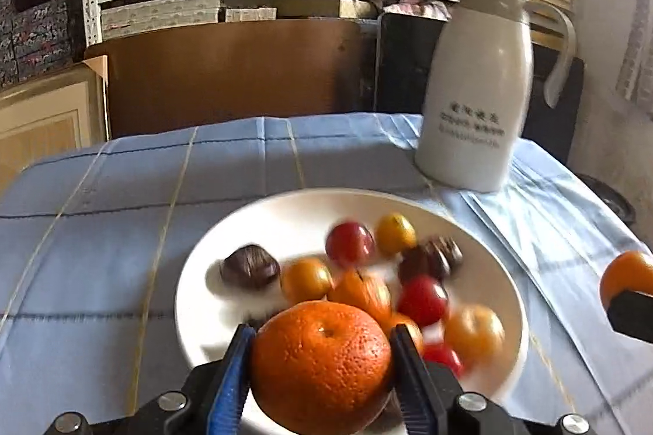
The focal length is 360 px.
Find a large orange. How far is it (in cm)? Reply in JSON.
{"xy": [320, 357], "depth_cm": 9.5}
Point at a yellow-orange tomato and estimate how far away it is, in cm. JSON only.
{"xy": [308, 278], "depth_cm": 24.9}
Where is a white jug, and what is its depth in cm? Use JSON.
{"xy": [476, 102], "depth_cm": 37.5}
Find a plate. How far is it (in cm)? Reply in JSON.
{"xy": [291, 226], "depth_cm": 33.1}
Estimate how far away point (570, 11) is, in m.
1.020
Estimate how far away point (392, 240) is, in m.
0.304
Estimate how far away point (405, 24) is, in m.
0.956
